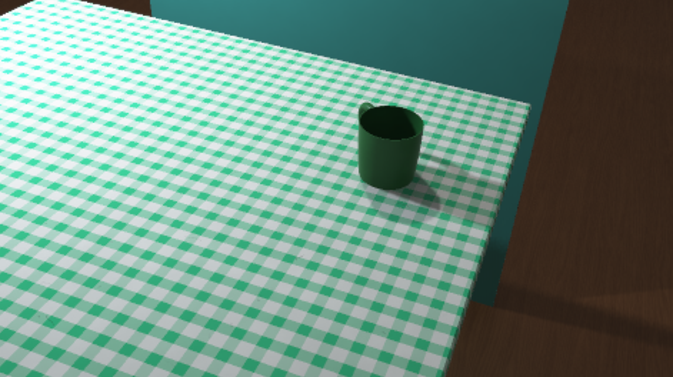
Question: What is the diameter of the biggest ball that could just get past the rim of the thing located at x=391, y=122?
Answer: 7.1 cm

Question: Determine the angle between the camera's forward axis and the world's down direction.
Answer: 52 deg

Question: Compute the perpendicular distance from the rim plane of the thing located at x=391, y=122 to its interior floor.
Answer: 6.8 cm

